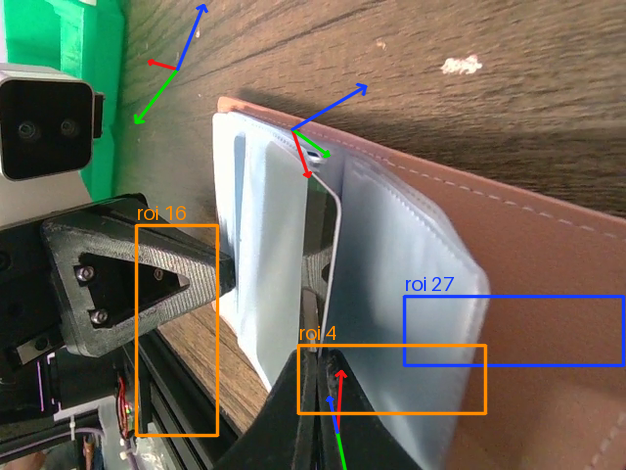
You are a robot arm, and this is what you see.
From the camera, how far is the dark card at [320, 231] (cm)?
9.6
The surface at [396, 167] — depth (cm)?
9.6
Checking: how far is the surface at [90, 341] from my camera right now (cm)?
17.1
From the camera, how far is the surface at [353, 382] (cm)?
7.4
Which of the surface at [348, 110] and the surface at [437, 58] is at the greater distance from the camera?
surface at [348, 110]
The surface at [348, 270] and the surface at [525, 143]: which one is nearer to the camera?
surface at [525, 143]
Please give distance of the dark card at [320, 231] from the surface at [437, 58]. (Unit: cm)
4.8
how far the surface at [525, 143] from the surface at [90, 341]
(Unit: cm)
18.4
